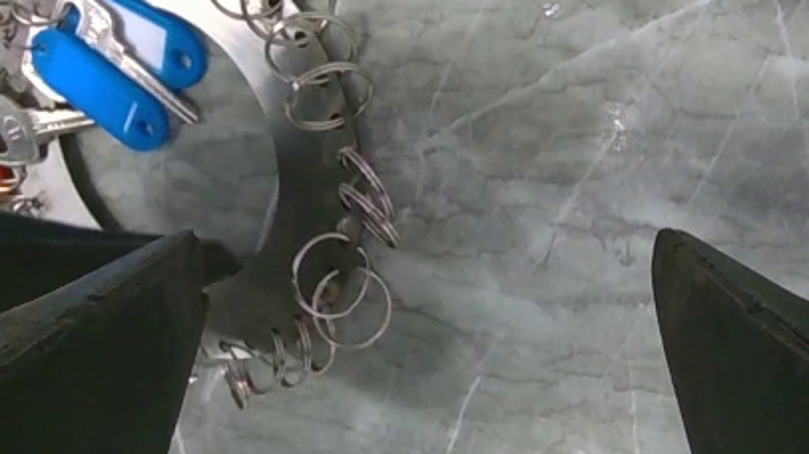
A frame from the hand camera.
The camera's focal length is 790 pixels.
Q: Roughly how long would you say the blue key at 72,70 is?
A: About 50 millimeters.
